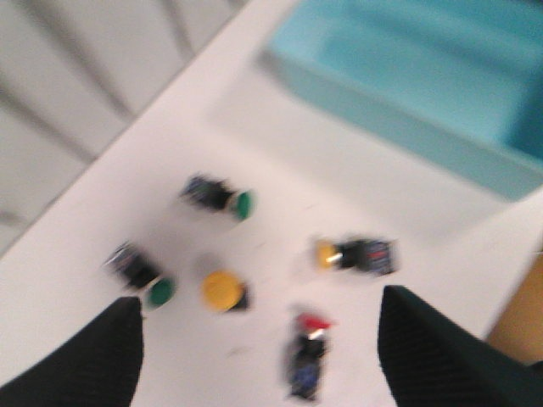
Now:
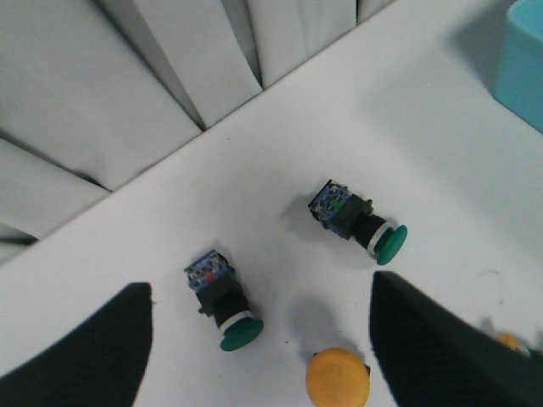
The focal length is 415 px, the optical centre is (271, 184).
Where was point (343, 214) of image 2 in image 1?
[209, 192]
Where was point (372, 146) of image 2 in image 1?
[222, 143]
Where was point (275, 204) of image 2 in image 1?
[163, 201]
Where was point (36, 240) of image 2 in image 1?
out of view
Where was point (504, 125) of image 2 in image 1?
[302, 109]
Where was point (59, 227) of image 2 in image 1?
out of view
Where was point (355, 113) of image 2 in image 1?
[205, 122]
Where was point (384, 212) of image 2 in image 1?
[240, 185]
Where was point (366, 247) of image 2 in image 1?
[229, 210]
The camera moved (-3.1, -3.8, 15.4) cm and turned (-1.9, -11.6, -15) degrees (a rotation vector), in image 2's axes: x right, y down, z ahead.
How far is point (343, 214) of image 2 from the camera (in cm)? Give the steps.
Match in image 1: (209, 192)
Lens distortion: small
Corrected for the turn = (209, 192) rotated by (1.9, 11.6, 15) degrees = (294, 173)
Disparity in x = 294 − 343 = -49 px
Pixels from centre = 294 − 271 = 23 px
Depth = (focal length × move right − pixels from centre × move ahead) ÷ disparity = (415 × (-3.1) − 23 × 15.4) ÷ (-49) = (-1286.5 − 354.2) ÷ (-49) = -1640.7 ÷ (-49) = 33.5 cm
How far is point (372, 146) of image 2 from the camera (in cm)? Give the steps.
Match in image 1: (222, 143)
Lens distortion: small
Corrected for the turn = (222, 143) rotated by (1.9, 11.6, 15) degrees = (320, 129)
Disparity in x = 320 − 372 = -52 px
Pixels from centre = 320 − 271 = 49 px
Depth = (focal length × move right − pixels from centre × move ahead) ÷ disparity = (415 × (-3.1) − 49 × 15.4) ÷ (-52) = (-1286.5 − 754.6) ÷ (-52) = -2041.1 ÷ (-52) = 39.3 cm
